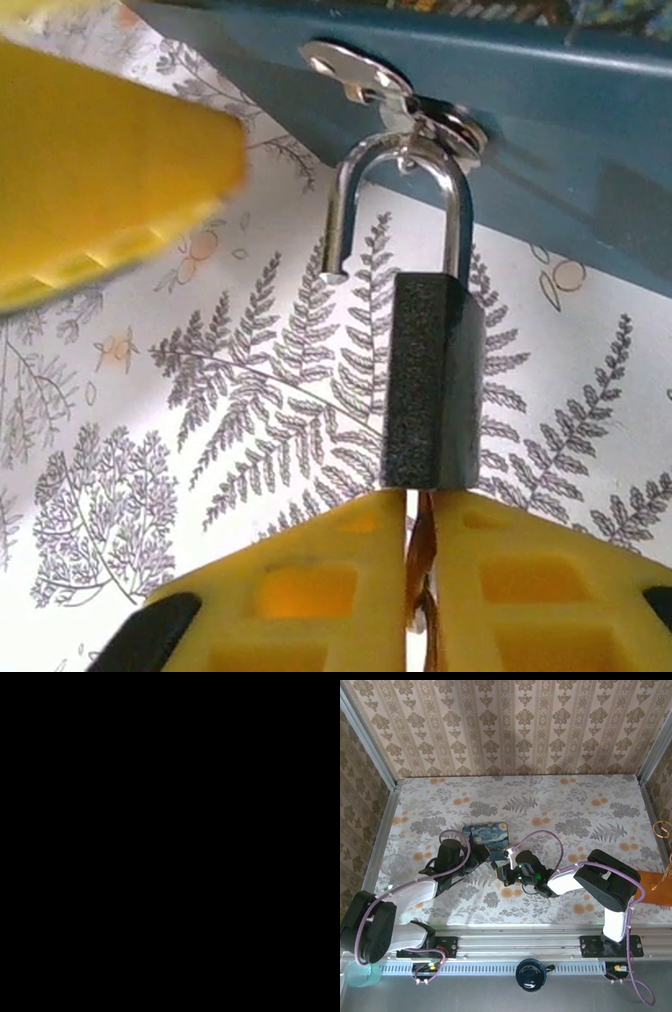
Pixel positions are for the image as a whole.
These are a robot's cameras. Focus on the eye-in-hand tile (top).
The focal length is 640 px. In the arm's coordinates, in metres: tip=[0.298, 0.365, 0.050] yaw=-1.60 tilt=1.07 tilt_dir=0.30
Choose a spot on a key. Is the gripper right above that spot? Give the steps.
Key: pixel (419, 565)
Spot straight below the gripper: (513, 551)
Error right in the picture ≈ 0.003 m
Error up in the picture ≈ -0.007 m
Picture right, in the arm's axes = (cos(yaw), sin(yaw)) = (cos(-1.60), sin(-1.60)) = (-0.029, -1.000)
Picture up, in the arm's axes = (-sin(yaw), cos(yaw)) = (1.000, -0.029)
Move = error right × picture right + error up × picture up = 0.003 × (-0.029, -1.000) + (-0.007) × (1.000, -0.029) = (-0.007, -0.003) m
Target = tip + move = (0.298, 0.365) + (-0.007, -0.003) = (0.291, 0.362) m
Distance to move = √((-0.007)² + (-0.003)²) = 0.008 m
Lined up (within 0.02 m)? 0.008 < 0.02, so yes
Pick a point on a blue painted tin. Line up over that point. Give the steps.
Blue painted tin: pixel (669, 200)
Spot straight below the gripper: (513, 551)
Error right in the picture ≈ 0.044 m
Error up in the picture ≈ 0.034 m
Picture right, in the arm's axes = (cos(yaw), sin(yaw)) = (cos(-1.60), sin(-1.60)) = (-0.029, -1.000)
Picture up, in the arm's axes = (-sin(yaw), cos(yaw)) = (1.000, -0.029)
Move = error right × picture right + error up × picture up = 0.044 × (-0.029, -1.000) + 0.034 × (1.000, -0.029) = (0.033, -0.045) m
Target = tip + move = (0.298, 0.365) + (0.033, -0.045) = (0.331, 0.320) m
Distance to move = √(0.033² + (-0.045)²) = 0.056 m
Already lined up (within 0.02 m)? 0.056 ≥ 0.02, so no
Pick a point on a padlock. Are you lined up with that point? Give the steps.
Padlock: pixel (432, 380)
Spot straight below the gripper: (513, 551)
Error right in the picture ≈ 0.011 m (measured in the arm's xy plane; from this camera angle, the point appears left of the landing spot)
Error up in the picture ≈ 0.014 m
Picture right, in the arm's axes = (cos(yaw), sin(yaw)) = (cos(-1.60), sin(-1.60)) = (-0.029, -1.000)
Picture up, in the arm's axes = (-sin(yaw), cos(yaw)) = (1.000, -0.029)
Move = error right × picture right + error up × picture up = 0.011 × (-0.029, -1.000) + 0.014 × (1.000, -0.029) = (0.014, -0.011) m
Target = tip + move = (0.298, 0.365) + (0.014, -0.011) = (0.312, 0.354) m
Distance to move = √(0.014² + (-0.011)²) = 0.018 m
Lined up (within 0.02 m)? 0.018 < 0.02, so yes
